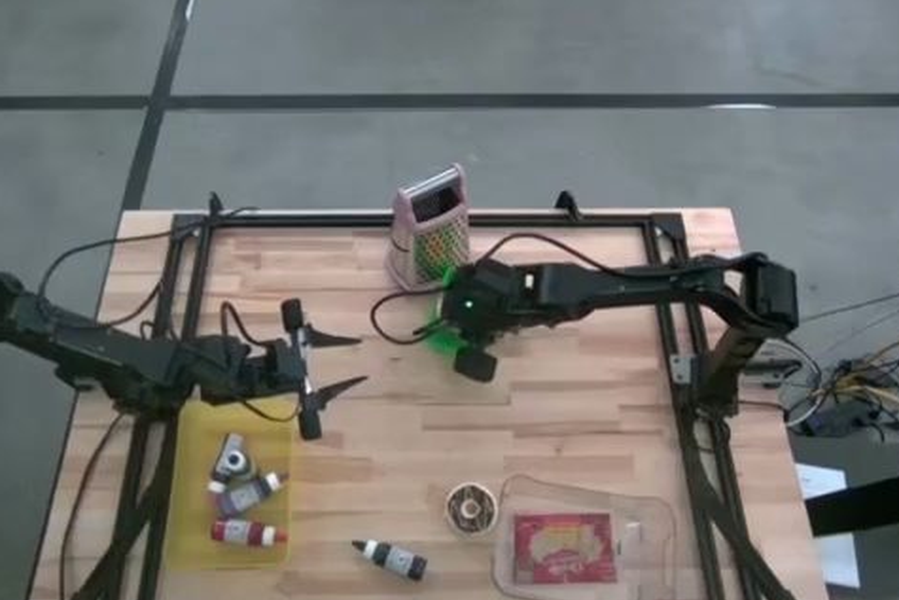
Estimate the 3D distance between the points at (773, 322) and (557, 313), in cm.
23.6
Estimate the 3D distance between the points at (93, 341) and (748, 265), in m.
0.79
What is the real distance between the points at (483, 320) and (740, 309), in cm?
33.3
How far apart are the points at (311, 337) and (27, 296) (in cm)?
33.4
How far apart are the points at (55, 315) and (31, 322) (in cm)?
2.7
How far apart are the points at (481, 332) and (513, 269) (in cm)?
13.4
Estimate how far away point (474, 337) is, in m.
0.92
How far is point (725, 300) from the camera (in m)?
0.67
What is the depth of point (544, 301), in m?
0.76
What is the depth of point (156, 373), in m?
0.76
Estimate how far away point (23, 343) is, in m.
0.77
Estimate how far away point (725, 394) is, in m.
0.89
